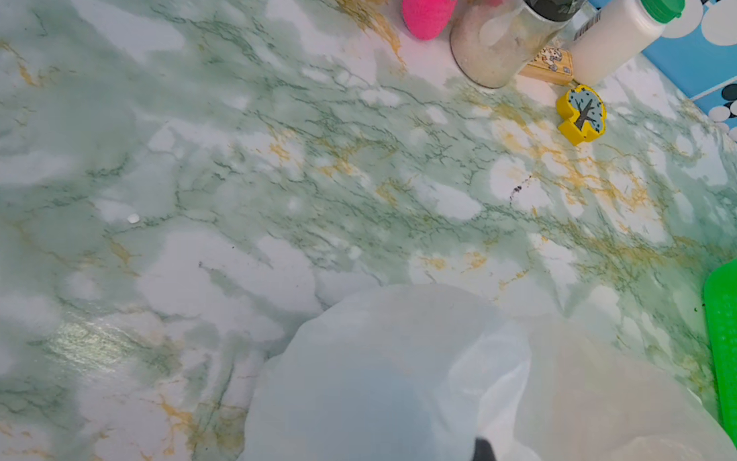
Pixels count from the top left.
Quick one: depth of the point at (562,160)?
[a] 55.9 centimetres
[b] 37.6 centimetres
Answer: b
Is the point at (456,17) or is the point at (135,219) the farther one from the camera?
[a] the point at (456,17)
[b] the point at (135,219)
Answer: a
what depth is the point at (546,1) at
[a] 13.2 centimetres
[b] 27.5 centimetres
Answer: b
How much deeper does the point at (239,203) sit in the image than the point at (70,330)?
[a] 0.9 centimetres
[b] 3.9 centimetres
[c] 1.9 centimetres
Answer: b
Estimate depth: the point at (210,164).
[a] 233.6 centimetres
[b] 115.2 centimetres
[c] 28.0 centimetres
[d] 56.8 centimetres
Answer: c
